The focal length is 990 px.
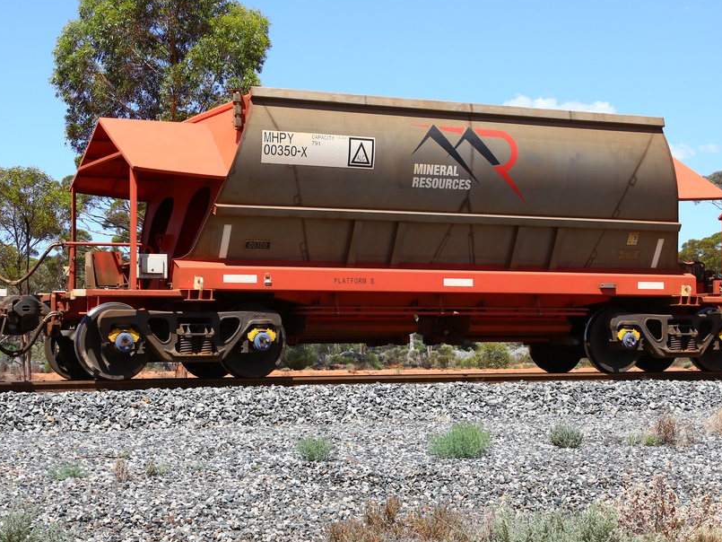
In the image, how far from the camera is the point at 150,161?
12409 millimetres

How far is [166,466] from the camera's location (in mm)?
7613

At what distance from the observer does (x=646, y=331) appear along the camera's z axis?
48.7 feet

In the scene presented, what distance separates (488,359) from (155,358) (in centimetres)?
1528

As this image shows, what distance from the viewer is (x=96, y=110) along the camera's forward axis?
82.0 feet

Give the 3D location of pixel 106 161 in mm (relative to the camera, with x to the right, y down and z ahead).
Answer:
(-3465, -1494, 13527)

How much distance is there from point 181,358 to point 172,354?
125 mm

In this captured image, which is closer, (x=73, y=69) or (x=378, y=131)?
(x=378, y=131)

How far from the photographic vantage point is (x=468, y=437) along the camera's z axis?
28.2 ft

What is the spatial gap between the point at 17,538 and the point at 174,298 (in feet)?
24.5

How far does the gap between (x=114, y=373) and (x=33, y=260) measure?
1672 centimetres

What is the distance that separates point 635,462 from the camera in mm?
8215

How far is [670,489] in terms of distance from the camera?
7.37m

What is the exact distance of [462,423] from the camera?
940cm

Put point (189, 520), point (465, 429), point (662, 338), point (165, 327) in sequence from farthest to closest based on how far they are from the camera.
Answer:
point (662, 338)
point (165, 327)
point (465, 429)
point (189, 520)

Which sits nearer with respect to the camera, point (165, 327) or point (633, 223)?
point (165, 327)

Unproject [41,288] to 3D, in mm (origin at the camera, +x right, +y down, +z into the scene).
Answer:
(-9957, 546, 30960)

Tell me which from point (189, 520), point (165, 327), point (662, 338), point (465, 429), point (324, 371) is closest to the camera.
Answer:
point (189, 520)

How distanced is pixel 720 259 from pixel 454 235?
30.1 m

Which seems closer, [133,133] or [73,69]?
[133,133]

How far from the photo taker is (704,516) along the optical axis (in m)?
6.86

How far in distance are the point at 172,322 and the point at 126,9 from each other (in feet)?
47.8

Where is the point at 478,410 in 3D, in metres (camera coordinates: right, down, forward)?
(1.33, 1.58, 11.22)
